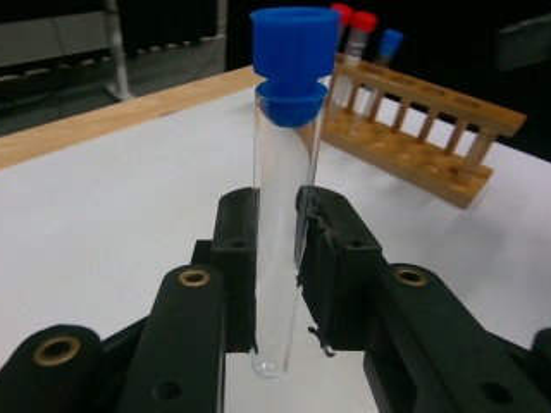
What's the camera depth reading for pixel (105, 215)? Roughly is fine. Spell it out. Two hundred ninety-five millimetres.
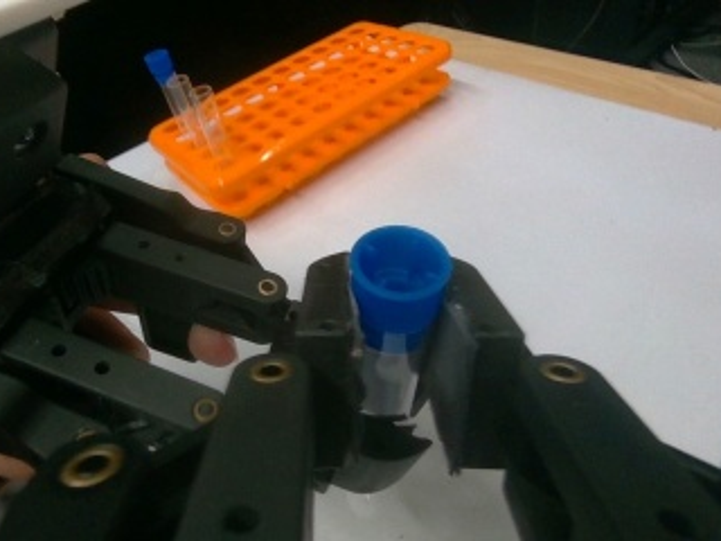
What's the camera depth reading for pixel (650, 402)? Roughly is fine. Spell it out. Two hundred twenty-six millimetres.
